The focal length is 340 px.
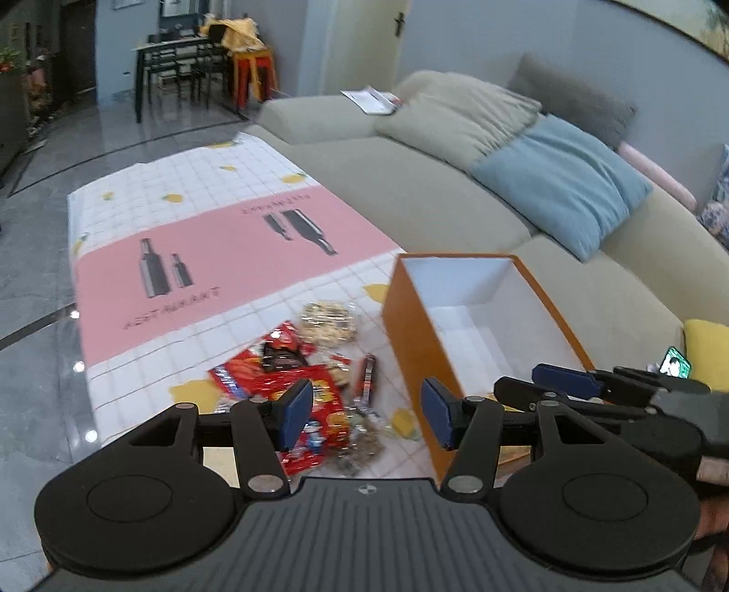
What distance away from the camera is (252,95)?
7.785 ft

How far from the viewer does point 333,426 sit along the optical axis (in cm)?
33.3

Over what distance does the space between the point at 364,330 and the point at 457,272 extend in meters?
0.168

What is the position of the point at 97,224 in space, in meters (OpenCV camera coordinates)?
(-0.600, -0.180, 0.565)

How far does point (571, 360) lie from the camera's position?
0.397 meters

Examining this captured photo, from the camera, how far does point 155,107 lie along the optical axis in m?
2.602

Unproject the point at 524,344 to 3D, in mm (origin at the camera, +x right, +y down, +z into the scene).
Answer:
(246, 62, 487)

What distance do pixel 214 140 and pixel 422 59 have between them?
1485 millimetres

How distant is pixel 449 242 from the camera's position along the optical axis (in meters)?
0.696

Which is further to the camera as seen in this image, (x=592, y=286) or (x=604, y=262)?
(x=604, y=262)

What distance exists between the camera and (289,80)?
2.215m

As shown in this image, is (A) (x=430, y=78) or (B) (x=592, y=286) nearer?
(B) (x=592, y=286)

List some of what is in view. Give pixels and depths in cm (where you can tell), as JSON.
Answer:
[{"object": "yellow cushion", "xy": [709, 346]}, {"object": "blue cushion", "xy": [561, 187], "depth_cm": 75.6}, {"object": "tablecloth", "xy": [219, 255], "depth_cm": 55.3}, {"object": "red packet", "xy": [274, 380], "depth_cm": 36.6}, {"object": "beige sofa", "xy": [410, 191], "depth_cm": 82.3}, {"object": "orange box", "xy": [413, 328], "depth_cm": 40.7}]

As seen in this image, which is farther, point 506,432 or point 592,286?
point 592,286

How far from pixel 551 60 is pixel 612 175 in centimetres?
60.5

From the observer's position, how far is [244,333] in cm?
45.3

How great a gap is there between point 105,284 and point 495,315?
680 millimetres

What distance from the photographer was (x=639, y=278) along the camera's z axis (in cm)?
78.1
